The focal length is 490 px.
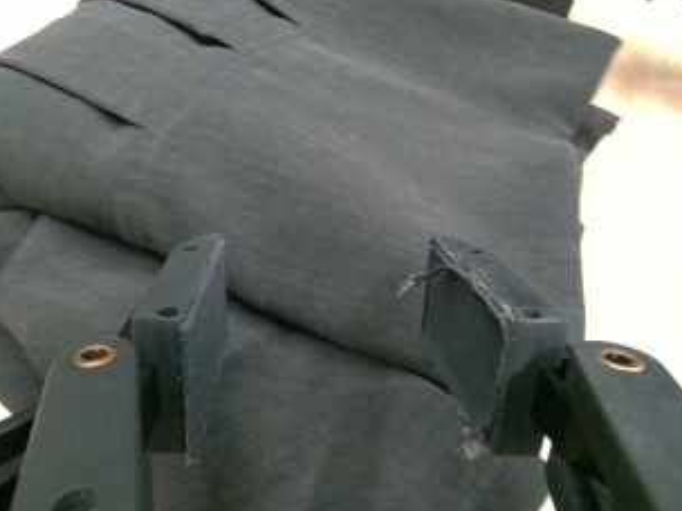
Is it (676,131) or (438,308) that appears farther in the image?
(676,131)

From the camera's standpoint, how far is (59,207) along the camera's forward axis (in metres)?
0.16

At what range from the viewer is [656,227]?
24.8 cm

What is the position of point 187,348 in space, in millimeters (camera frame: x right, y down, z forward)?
(-23, 14, 72)

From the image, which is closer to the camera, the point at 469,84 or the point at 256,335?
the point at 256,335

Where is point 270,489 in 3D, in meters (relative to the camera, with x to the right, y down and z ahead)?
(-0.020, 0.067, 0.137)

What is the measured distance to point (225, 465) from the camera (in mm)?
129

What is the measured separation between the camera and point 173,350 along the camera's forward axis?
0.234ft

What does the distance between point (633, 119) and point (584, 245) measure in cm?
11.6

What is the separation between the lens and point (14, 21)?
0.22m

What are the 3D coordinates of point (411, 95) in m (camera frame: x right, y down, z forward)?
(0.030, -0.069, 0.213)

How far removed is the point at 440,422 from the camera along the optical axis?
14.8 centimetres

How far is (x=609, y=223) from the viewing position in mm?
241

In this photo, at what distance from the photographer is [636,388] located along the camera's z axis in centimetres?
6.6

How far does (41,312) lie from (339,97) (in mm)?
133

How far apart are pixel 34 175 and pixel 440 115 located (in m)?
0.16

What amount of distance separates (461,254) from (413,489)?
0.08 meters

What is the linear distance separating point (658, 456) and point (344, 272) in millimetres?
114

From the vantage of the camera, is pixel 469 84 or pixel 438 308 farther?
pixel 469 84

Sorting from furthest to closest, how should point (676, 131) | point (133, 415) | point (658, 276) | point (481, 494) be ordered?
point (676, 131) > point (658, 276) > point (481, 494) > point (133, 415)

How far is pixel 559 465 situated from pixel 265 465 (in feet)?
0.29

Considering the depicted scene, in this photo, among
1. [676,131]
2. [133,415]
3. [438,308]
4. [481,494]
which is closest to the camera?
[133,415]

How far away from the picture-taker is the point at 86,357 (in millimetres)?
67
